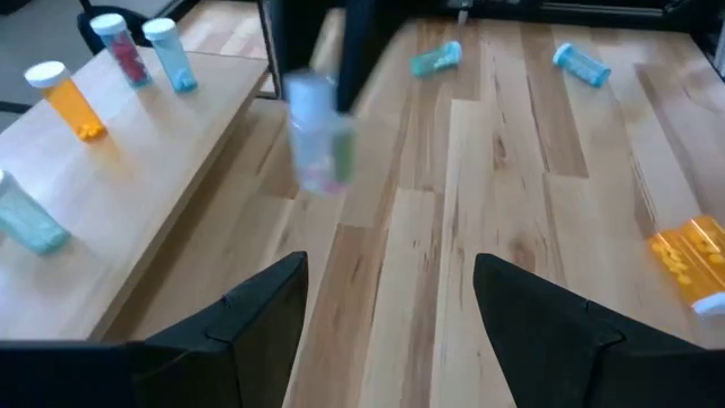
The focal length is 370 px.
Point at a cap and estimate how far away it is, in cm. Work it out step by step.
Pixel: (160, 27)
Endpoints: (143, 29), (175, 29)
Apparent span = 175 - 143 = 32 px
True span ≈ 2.9 cm
Depth = focal length × true span / apparent span = 370 × 2.9 / 32 = 33.5 cm
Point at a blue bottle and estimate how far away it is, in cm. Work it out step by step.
Pixel: (572, 60)
Endpoints: (557, 51), (604, 80)
Apparent span = √((604 - 557)² + (80 - 51)²) = 55 px
True span ≈ 6.4 cm
Depth = focal length × true span / apparent span = 370 × 6.4 / 55 = 43.1 cm
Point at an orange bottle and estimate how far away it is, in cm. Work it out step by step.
Pixel: (49, 78)
Endpoints: (56, 110), (78, 90)
Apparent span = √((78 - 56)² + (110 - 90)²) = 30 px
True span ≈ 2.4 cm
Depth = focal length × true span / apparent span = 370 × 2.4 / 30 = 29.6 cm
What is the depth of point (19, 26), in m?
2.302
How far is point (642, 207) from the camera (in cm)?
31.8
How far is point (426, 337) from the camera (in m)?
0.250
